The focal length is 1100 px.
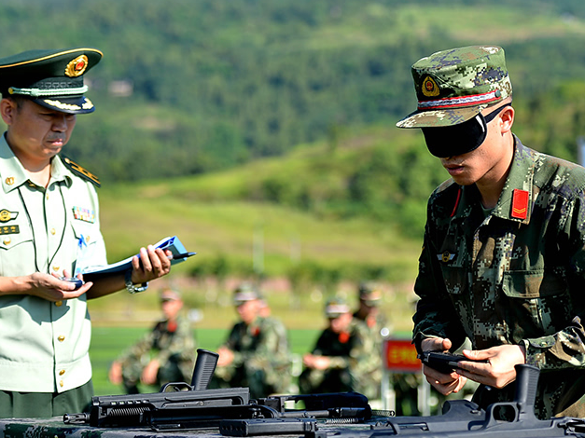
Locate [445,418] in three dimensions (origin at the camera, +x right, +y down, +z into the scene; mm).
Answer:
(336, 440, 2416)

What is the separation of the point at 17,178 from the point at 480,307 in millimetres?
1848

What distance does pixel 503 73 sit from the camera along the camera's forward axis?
10.2 ft

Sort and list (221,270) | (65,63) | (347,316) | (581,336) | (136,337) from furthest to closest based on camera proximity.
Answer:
(221,270) → (136,337) → (347,316) → (65,63) → (581,336)

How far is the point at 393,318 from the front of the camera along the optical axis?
6009cm

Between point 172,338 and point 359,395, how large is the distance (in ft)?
35.4

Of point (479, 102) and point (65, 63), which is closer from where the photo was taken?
point (479, 102)

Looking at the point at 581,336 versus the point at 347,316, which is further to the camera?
the point at 347,316

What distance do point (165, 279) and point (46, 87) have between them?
58734 mm

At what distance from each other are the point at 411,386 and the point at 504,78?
1001cm

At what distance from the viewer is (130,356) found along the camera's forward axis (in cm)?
1402

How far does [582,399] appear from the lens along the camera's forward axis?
10.0 ft

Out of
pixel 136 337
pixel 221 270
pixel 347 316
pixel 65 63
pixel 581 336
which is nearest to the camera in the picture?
pixel 581 336

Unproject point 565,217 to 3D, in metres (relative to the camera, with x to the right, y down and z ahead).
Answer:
(0.75, 0.00, 3.00)

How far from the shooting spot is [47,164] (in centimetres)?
422

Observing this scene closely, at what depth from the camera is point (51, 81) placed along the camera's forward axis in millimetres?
4050

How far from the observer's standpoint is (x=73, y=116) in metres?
4.17

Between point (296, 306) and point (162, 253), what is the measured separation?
65.0 meters

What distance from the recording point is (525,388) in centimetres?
247

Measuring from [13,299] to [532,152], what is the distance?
1921mm

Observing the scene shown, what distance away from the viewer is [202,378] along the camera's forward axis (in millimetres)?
3341

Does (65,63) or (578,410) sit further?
(65,63)

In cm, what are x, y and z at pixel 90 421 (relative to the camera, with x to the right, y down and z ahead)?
(-55, 56, 303)
